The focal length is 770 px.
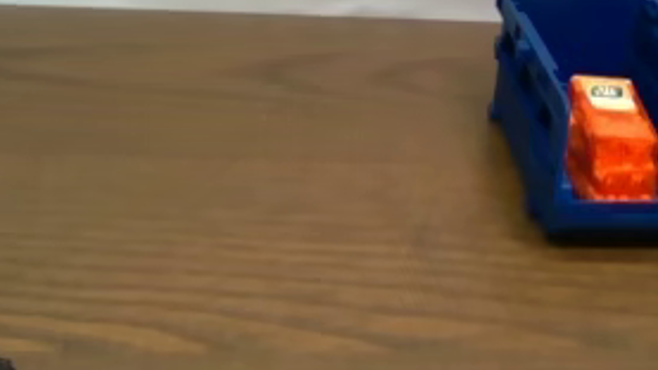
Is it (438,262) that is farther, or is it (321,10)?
(321,10)

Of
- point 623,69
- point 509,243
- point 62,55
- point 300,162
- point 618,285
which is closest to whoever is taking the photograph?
point 618,285

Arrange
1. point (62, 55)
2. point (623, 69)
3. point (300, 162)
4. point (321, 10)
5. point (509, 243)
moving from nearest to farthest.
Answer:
point (509, 243), point (300, 162), point (623, 69), point (62, 55), point (321, 10)

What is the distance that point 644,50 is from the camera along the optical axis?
1.506ft

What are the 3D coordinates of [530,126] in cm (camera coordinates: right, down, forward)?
(10.7, -3.1, 40.1)

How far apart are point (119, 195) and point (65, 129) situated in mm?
80

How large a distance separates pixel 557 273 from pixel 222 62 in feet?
0.93

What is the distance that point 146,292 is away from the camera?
0.36m

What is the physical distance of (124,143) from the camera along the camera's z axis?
45.7 cm

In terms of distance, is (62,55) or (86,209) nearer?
(86,209)

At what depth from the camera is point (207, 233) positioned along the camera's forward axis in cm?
39.1

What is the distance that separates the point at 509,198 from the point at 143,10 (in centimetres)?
34.2

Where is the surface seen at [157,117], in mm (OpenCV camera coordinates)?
(-104, -42, 481)

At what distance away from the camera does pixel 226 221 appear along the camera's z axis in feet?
1.31

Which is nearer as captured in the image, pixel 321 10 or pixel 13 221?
pixel 13 221

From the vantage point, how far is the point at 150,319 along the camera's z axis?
0.34 meters

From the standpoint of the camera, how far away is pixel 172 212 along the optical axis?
1.328ft

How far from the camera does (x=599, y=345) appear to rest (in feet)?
1.10

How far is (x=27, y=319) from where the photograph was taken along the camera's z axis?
343 millimetres

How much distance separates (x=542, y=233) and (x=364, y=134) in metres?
0.13

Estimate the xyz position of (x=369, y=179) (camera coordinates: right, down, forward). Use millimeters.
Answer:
(23, -4, 434)

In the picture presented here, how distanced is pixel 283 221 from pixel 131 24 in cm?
26.6

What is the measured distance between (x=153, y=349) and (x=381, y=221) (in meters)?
0.13
